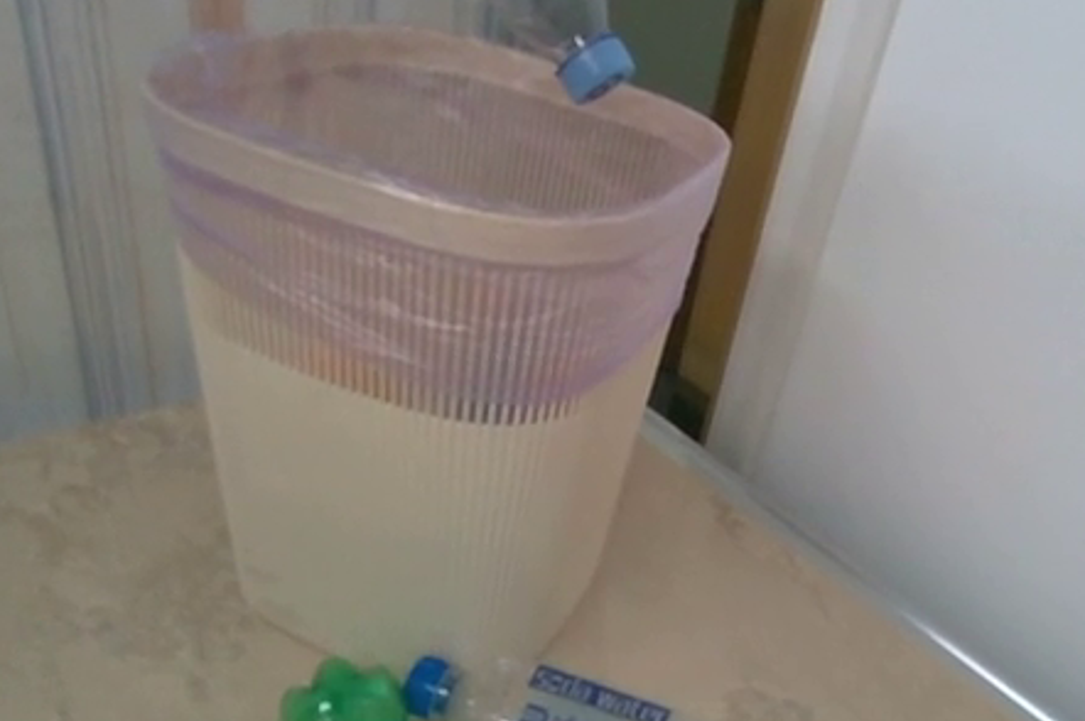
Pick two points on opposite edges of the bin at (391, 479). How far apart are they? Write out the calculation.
Physical span ≈ 36.4 cm
Edges: (279, 621), (462, 41)
Span in pixels = √((462 − 279)² + (621 − 41)²) = 608 px
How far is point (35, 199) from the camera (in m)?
0.654
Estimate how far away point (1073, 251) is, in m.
0.627
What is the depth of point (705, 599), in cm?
67.7
